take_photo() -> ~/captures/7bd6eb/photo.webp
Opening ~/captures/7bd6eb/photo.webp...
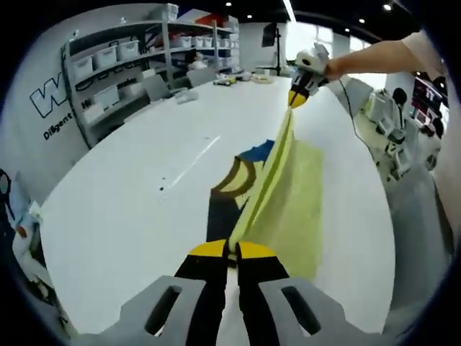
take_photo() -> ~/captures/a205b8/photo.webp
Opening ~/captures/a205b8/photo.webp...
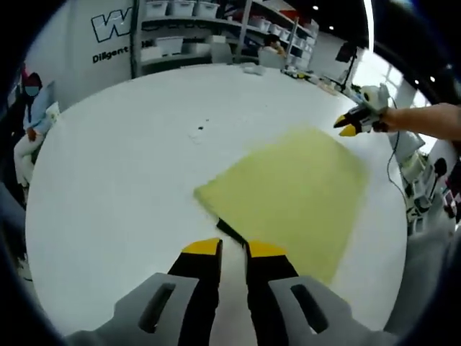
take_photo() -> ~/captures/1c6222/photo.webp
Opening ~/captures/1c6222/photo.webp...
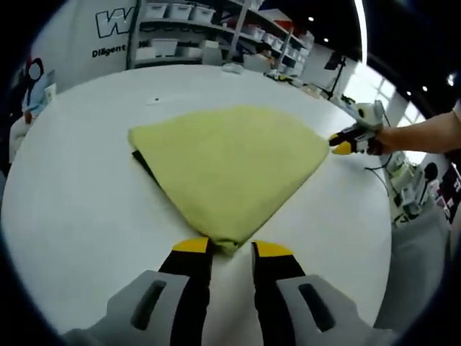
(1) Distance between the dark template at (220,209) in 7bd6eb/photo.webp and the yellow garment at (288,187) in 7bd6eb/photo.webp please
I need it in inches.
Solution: It's about 6 in.
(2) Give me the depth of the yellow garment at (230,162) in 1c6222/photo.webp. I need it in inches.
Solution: 8 in or so.
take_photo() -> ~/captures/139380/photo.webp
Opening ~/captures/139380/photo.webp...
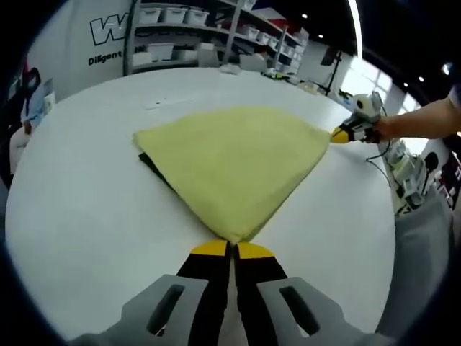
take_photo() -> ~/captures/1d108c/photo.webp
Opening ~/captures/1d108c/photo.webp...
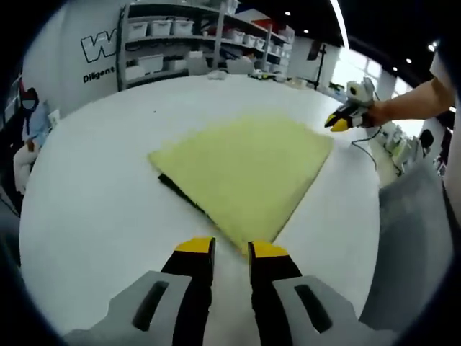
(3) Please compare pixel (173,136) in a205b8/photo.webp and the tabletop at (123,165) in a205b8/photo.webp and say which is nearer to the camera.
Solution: The tabletop at (123,165) in a205b8/photo.webp, by the look of it.
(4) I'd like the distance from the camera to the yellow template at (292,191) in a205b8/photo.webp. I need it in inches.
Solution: About 9 in from the camera.
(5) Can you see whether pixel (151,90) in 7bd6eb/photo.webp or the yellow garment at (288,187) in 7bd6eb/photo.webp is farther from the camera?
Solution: The farther one is pixel (151,90) in 7bd6eb/photo.webp.
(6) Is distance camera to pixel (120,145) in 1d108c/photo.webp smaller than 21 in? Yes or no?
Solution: Yes.
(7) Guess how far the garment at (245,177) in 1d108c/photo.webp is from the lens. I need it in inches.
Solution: Somewhere near 9 in.
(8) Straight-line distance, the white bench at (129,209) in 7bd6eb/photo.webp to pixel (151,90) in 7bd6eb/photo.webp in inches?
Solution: ~77 in
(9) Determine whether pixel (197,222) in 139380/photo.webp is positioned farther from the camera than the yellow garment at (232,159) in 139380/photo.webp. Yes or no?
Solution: No.
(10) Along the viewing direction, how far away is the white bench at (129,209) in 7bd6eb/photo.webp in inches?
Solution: 11 in.
